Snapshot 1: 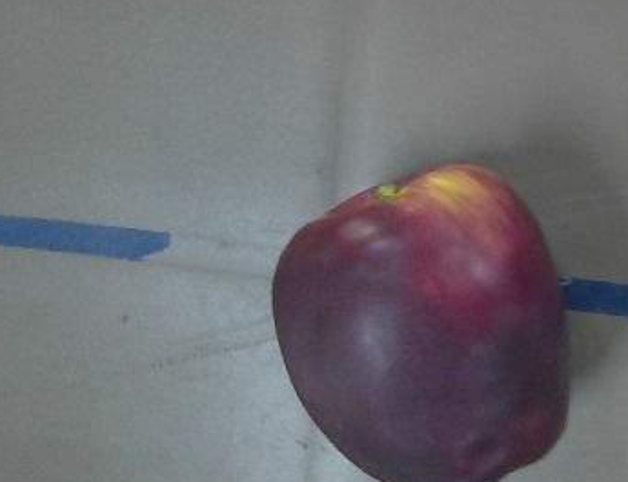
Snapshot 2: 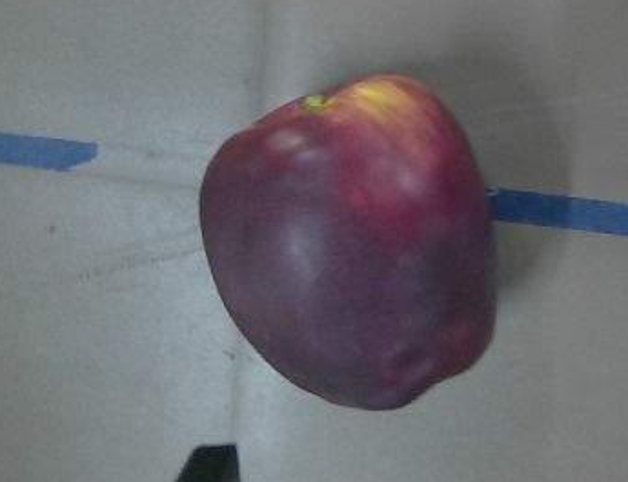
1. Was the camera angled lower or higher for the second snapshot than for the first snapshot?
Lower.
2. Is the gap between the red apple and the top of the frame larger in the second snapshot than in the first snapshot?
No.
